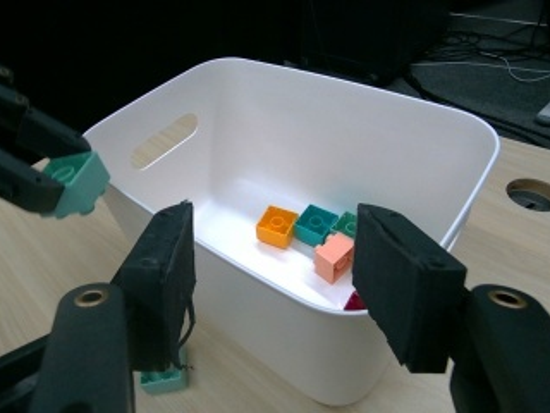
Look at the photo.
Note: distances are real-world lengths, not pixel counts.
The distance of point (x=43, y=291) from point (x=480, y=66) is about 2.12 m.
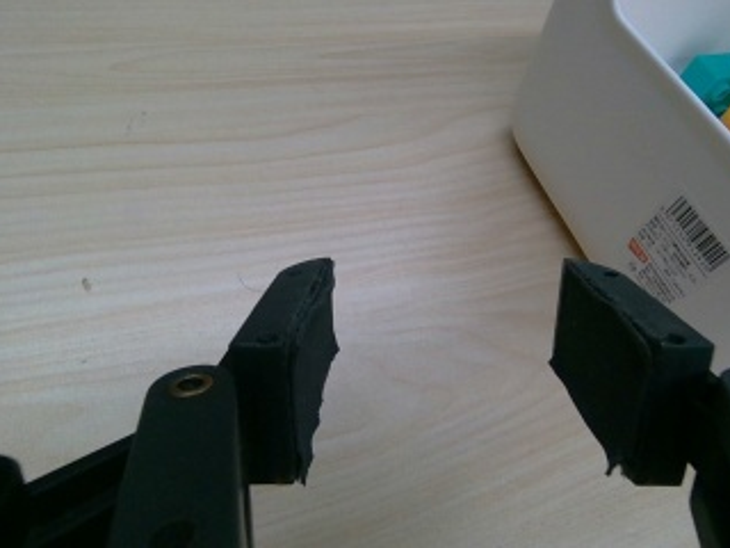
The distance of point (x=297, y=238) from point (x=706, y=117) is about 0.14 m.
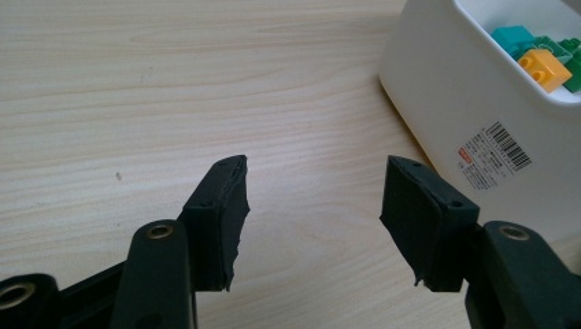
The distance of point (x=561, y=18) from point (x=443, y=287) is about 0.35 m.
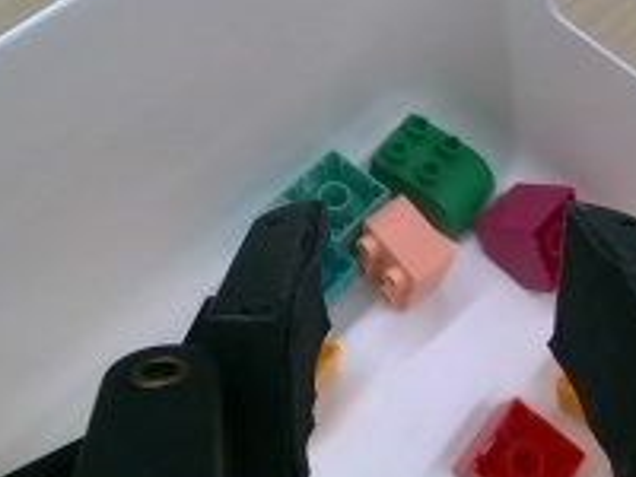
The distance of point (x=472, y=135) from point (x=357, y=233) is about 0.08 m.
